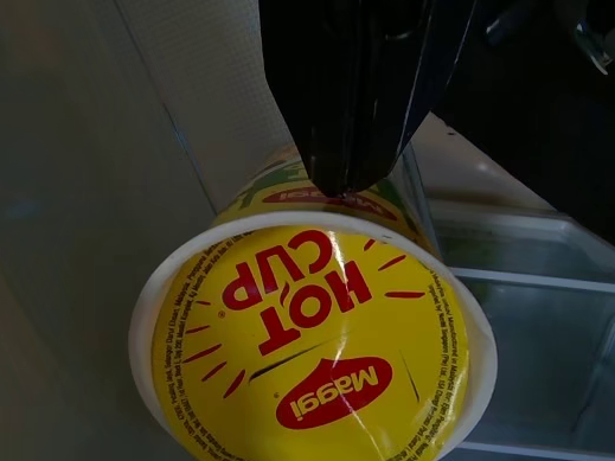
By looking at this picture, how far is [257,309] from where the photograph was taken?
4.59 inches

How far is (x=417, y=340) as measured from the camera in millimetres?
115

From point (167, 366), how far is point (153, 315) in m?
0.015

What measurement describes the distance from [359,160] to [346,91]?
1.8cm

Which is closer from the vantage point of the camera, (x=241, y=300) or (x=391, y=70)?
(x=391, y=70)

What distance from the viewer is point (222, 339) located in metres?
0.118

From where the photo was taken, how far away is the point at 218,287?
113 millimetres

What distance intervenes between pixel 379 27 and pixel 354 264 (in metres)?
0.059

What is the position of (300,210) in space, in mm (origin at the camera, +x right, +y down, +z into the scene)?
(-1, -4, 91)

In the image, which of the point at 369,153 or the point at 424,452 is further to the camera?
the point at 424,452

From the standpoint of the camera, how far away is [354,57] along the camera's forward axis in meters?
0.068

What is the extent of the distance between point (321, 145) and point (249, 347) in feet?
0.197

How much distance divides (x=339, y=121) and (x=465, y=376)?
2.82 inches

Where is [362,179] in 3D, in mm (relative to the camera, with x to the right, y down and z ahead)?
(11, -10, 93)

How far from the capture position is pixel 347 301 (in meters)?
0.115

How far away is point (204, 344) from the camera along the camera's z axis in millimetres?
117

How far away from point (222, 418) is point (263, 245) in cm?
5.0

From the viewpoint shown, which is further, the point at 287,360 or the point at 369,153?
the point at 287,360

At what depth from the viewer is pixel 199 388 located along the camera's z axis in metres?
0.119

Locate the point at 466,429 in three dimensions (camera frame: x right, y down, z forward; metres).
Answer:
(0.039, 0.049, 0.112)

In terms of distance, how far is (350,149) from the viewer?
0.085 metres
